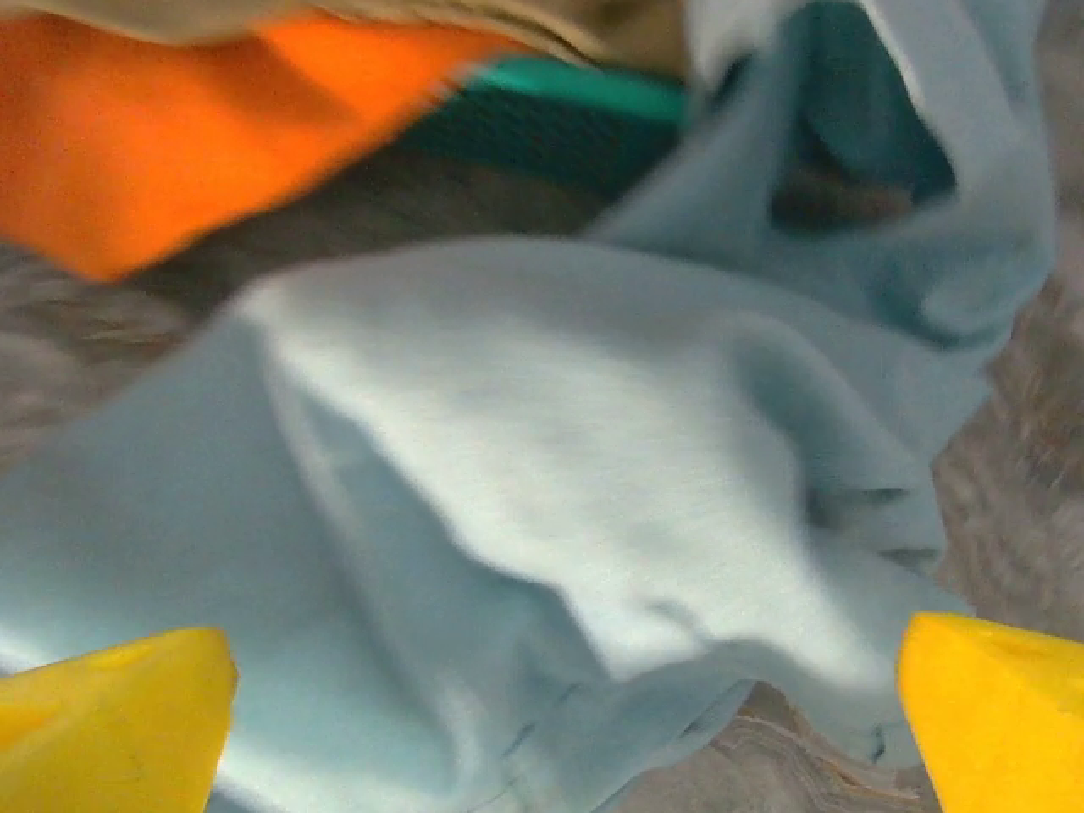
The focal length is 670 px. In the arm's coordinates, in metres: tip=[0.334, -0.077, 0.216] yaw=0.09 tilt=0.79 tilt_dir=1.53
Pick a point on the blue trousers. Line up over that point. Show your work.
Blue trousers: pixel (559, 459)
Going straight down, the gripper lands at: (498, 647)
Offset right in the image: about 0.009 m
Offset up in the image: about 0.048 m
Image right, in the arm's axes = (cos(yaw), sin(yaw)) = (cos(0.09), sin(0.09)) = (0.996, 0.090)
Image up, in the arm's axes = (-sin(yaw), cos(yaw)) = (-0.090, 0.996)
Move = offset right * image right + offset up * image up = 0.009 * (0.996, 0.090) + 0.048 * (-0.090, 0.996) = (0.005, 0.049) m
Goal = tip + move = (0.334, -0.077) + (0.005, 0.049) = (0.339, -0.028) m
Length of the move = sqrt(0.005^2 + 0.049^2) = 0.049 m
Already lined up (within 0.02 m)? 0.049 >= 0.02, so no
